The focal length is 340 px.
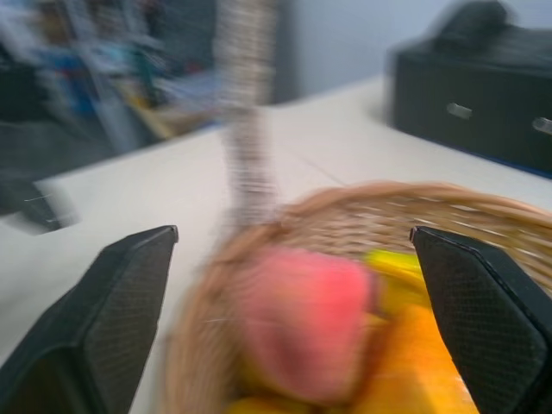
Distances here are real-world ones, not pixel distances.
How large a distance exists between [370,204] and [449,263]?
0.400ft

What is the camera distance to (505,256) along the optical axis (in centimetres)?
7.1

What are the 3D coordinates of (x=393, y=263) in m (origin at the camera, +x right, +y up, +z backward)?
(0.069, -0.032, -0.192)

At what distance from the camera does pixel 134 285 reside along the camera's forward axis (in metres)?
0.071

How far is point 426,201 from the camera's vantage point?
0.641 ft

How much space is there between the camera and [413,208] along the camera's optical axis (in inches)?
7.80

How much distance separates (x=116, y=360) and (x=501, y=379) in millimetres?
73

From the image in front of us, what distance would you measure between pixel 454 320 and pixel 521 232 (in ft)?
0.440

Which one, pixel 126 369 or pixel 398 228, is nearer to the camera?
pixel 126 369

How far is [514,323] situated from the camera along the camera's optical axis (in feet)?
0.200

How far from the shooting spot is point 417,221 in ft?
0.665

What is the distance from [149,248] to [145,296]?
0.037 ft

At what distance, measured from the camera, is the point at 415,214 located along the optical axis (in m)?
0.200

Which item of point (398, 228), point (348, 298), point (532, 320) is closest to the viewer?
point (532, 320)

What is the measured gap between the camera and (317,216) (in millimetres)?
196

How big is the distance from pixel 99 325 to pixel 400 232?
0.185 metres

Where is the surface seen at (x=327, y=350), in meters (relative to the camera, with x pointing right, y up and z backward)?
(0.023, -0.058, -0.136)

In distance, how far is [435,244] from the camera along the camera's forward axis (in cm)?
9.0

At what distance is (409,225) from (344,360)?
10.0 cm

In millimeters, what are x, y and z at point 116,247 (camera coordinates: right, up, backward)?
(-35, -10, -78)

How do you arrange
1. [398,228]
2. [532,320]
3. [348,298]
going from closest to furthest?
1. [532,320]
2. [348,298]
3. [398,228]

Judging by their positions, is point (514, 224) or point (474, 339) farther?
point (514, 224)

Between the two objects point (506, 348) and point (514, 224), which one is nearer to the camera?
point (506, 348)
